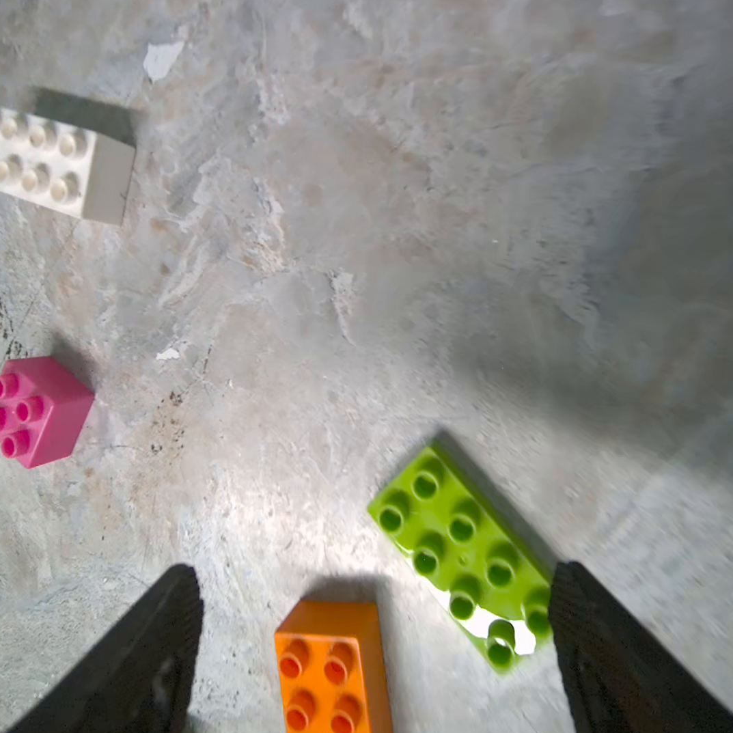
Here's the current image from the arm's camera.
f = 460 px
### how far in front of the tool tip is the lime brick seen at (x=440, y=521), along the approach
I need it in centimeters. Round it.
5 centimeters more.

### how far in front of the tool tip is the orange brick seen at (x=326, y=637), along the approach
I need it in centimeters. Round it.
4 centimeters more.

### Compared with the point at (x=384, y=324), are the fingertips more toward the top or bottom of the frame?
The fingertips are nearer the bottom of the frame than the point at (x=384, y=324).

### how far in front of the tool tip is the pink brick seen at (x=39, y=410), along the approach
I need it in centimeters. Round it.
9 centimeters more.

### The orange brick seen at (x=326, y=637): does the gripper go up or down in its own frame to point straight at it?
It's down.

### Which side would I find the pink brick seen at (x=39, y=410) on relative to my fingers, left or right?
Pretty sure it's left.

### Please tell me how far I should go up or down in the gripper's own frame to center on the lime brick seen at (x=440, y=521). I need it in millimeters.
Shift 36 millimeters down.

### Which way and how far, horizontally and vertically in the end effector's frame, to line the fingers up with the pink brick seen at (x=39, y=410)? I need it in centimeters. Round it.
Go 14 centimeters left and 3 centimeters down.

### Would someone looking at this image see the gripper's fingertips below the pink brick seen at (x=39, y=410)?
Yep.

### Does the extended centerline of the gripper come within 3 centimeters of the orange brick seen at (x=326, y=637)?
nope

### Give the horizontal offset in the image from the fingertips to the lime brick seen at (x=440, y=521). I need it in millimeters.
Estimate: 23 millimeters right.

